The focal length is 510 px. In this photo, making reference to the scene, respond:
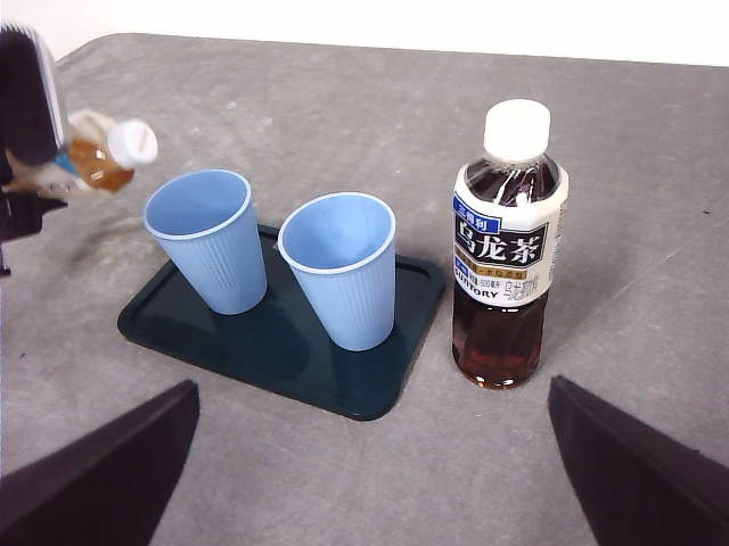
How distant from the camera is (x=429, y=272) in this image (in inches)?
17.91

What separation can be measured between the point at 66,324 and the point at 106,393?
9.8 centimetres

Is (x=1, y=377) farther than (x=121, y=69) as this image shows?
No

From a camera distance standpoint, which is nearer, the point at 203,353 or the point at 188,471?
the point at 188,471

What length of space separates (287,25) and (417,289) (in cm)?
56.7

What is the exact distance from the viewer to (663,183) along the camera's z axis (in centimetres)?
50.4

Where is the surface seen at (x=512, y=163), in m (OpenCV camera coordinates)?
(0.068, -0.053, 0.252)

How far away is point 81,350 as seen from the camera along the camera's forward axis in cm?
44.8

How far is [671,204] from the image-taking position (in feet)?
1.588

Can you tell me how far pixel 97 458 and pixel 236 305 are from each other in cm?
36.3

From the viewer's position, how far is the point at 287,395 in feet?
1.279

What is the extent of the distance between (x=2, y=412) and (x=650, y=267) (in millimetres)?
546

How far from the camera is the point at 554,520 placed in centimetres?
31.4

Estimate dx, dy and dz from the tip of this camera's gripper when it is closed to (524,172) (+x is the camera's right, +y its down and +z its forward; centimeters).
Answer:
(7.4, -7.9, 13.2)

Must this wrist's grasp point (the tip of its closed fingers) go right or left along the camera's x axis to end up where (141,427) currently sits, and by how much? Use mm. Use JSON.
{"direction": "left", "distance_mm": 45}

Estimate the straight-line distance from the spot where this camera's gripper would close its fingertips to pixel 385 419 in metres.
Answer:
0.260

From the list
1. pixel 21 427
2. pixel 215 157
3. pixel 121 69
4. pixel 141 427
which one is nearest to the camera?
pixel 141 427

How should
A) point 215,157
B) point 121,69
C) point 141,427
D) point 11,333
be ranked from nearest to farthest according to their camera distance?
point 141,427
point 11,333
point 215,157
point 121,69

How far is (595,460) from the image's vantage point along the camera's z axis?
0.330 ft

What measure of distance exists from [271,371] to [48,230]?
34.4 cm

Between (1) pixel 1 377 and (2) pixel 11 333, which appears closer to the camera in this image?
(1) pixel 1 377

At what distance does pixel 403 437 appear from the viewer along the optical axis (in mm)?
360

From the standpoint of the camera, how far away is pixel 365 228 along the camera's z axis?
39.1 centimetres

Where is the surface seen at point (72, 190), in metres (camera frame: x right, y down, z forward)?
(-0.186, -0.050, 0.318)

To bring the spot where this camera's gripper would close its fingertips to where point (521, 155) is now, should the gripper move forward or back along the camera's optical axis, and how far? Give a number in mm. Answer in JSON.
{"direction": "forward", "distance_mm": 125}

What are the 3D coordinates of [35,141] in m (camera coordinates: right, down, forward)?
(-0.184, -0.071, 0.281)

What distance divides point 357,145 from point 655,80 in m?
0.373
